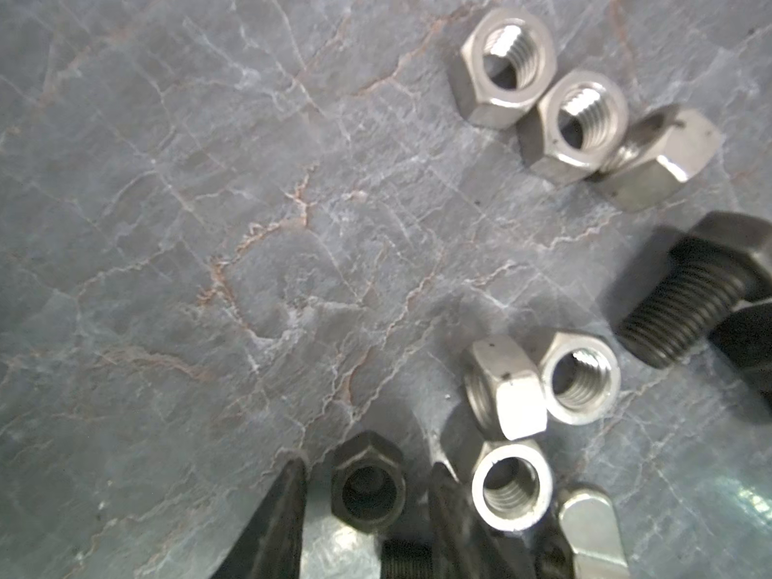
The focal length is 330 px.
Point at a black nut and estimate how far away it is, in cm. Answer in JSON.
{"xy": [369, 481], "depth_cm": 9.3}
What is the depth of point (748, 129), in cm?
9.8
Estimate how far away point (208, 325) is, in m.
0.09
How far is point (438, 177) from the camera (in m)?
0.09
